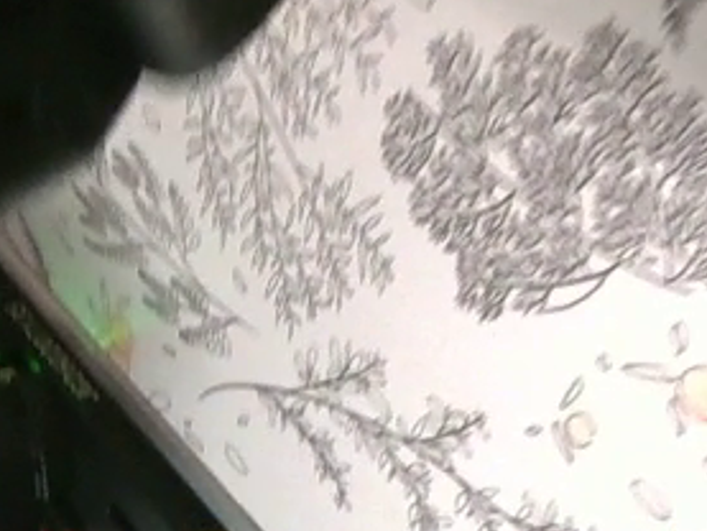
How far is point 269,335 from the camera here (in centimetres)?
22.9

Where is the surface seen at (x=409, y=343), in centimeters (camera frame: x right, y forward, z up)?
(1.1, 19.9, -1.5)

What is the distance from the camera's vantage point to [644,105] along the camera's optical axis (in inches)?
6.09

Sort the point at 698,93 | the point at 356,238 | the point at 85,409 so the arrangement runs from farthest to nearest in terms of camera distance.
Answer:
the point at 85,409 > the point at 356,238 > the point at 698,93

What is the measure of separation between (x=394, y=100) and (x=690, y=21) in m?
0.062

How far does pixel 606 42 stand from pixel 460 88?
0.031m

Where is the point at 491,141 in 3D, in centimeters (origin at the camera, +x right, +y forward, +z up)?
(2.5, 17.7, 2.2)

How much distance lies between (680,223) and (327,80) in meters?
0.081

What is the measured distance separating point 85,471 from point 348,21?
150 millimetres

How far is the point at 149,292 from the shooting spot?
0.852 ft

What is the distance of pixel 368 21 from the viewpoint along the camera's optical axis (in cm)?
19.2

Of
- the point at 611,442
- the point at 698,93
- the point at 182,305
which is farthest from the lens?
the point at 182,305

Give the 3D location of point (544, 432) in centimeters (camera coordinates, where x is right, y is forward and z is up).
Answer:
(3.5, 18.0, -3.0)

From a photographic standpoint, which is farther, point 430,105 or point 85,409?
point 85,409

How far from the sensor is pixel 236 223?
23.1cm

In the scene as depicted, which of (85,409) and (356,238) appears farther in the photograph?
(85,409)

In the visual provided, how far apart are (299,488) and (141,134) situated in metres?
0.094

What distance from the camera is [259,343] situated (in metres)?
0.233

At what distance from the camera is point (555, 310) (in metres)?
0.174

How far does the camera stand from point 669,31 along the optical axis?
149mm

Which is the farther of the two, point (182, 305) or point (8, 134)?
point (182, 305)

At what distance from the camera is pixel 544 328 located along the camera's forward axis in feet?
0.577

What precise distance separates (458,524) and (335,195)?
70 millimetres
